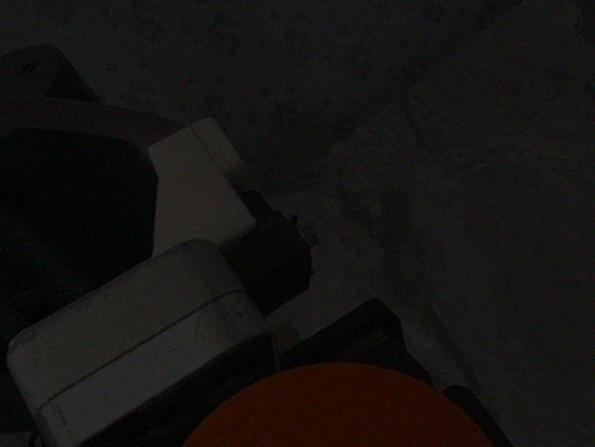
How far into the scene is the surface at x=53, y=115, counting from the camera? 15.0 centimetres
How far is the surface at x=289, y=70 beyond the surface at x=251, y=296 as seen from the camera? 65.3 centimetres
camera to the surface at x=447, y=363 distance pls 51.4 centimetres
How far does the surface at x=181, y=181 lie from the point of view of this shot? 13.7 centimetres
